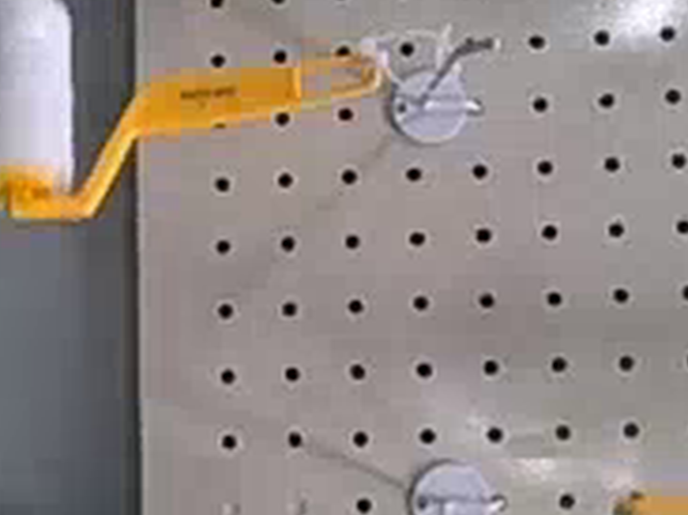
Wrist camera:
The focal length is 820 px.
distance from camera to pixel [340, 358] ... 36.3 centimetres
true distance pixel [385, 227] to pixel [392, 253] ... 1.2 centimetres
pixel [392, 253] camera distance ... 36.7 centimetres
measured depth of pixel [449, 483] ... 35.8 centimetres
